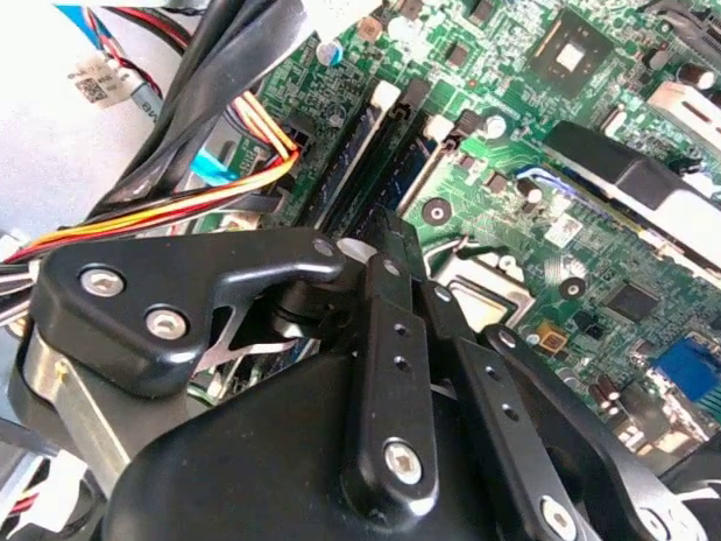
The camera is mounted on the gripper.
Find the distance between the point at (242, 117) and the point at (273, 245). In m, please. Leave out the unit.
0.042
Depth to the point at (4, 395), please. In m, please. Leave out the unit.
0.164
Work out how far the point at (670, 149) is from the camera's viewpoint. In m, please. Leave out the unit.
0.178
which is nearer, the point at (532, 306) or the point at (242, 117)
point at (242, 117)
